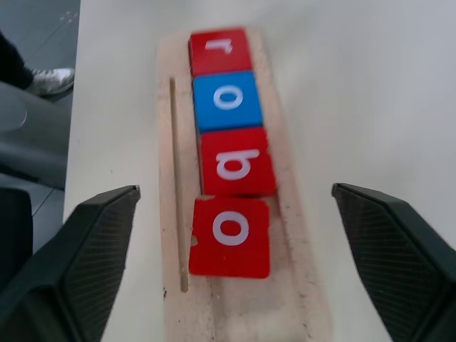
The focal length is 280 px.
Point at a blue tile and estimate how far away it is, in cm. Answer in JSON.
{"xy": [226, 101], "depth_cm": 13.6}
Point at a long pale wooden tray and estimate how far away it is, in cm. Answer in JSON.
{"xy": [281, 308], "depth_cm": 10.5}
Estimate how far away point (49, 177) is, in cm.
35.5
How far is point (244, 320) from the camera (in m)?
0.10
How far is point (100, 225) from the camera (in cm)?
7.0
